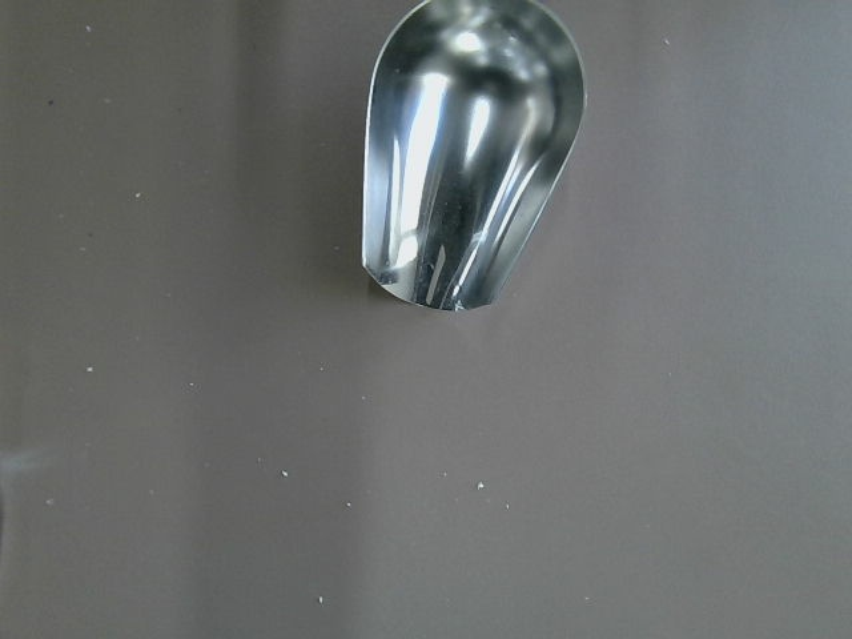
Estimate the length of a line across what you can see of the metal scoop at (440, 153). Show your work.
Actual span ≈ 9.3 cm
Endpoints: (365, 150), (566, 159)
Apparent span = √((566 − 365)² + (159 − 150)²) = 201 px
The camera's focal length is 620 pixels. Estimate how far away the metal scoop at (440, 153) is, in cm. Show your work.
Distance = focal length × actual span / apparent span = 620 × 9.3 / 201 = 28.7 cm
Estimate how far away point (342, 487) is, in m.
0.323
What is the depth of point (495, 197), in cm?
29.2
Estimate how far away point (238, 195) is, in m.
0.323
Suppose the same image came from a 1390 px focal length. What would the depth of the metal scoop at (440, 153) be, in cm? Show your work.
Distance = focal length × actual span / apparent span = 1390 × 9.3 / 201 = 64.3 cm
